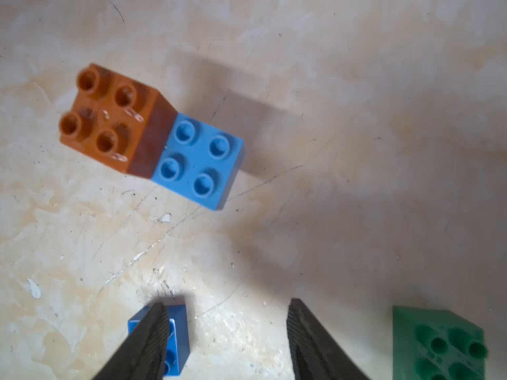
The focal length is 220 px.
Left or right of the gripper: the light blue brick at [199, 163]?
Left

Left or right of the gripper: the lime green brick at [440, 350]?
Right

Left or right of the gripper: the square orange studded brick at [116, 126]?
Left

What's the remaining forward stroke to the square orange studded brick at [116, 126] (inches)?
0.8 in

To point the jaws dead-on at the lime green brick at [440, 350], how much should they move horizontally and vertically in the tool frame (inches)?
Right by 4.3 in, then down by 1.1 in

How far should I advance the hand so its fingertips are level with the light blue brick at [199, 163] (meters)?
0.029 m

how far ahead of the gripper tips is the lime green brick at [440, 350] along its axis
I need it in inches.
0.2 in

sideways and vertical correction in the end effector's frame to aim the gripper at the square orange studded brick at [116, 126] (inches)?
Left by 1.6 in, then up by 2.8 in

